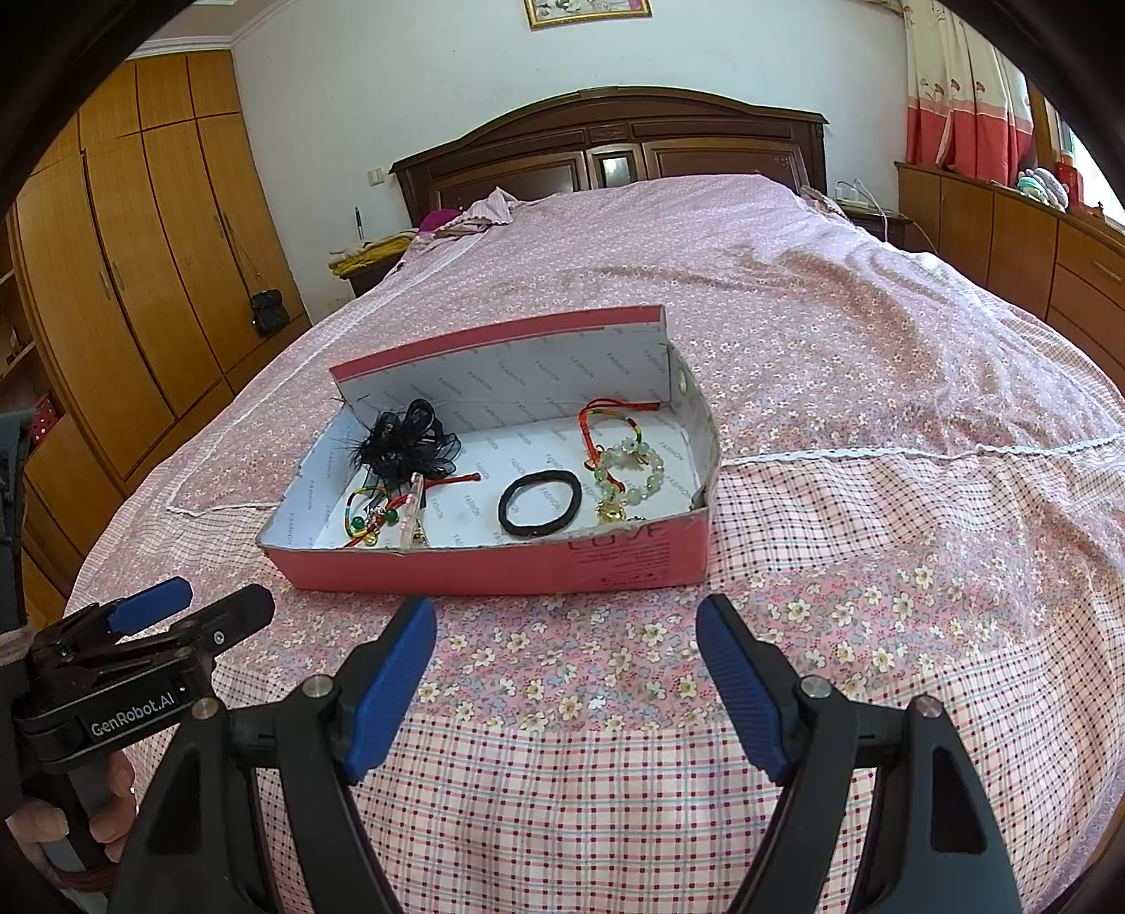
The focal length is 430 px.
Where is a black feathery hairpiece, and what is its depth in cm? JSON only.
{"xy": [408, 442], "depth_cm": 29.2}
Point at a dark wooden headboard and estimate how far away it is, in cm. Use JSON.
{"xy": [615, 134], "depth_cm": 142.4}
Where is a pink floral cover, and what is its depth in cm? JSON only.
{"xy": [920, 505], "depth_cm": 18.2}
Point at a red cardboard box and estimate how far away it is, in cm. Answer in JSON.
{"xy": [513, 385], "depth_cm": 32.4}
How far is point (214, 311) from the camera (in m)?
1.471
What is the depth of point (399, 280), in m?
1.074
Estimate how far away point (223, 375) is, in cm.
160.3
